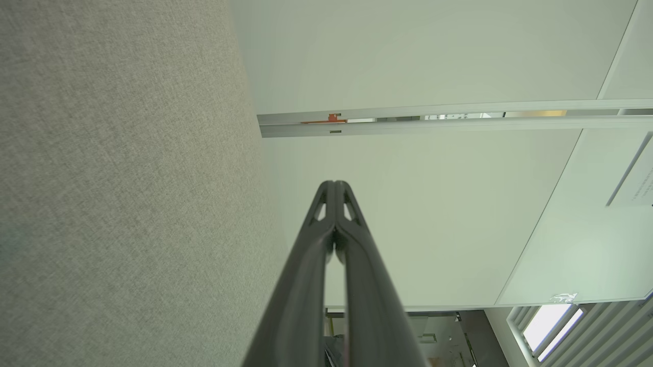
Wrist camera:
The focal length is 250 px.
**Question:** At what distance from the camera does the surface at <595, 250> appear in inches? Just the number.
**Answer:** 37.8

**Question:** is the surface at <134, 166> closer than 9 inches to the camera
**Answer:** Yes

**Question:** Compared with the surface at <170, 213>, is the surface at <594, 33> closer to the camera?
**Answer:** No

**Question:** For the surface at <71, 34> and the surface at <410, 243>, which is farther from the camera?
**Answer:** surface at <410, 243>

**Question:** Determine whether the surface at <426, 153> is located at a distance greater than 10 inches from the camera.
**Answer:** Yes

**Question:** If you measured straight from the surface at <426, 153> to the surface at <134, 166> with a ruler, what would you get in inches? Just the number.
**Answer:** 30.5

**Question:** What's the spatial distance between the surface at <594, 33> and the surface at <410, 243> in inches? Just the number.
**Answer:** 33.1

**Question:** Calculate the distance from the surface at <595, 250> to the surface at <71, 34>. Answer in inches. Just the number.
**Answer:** 60.8

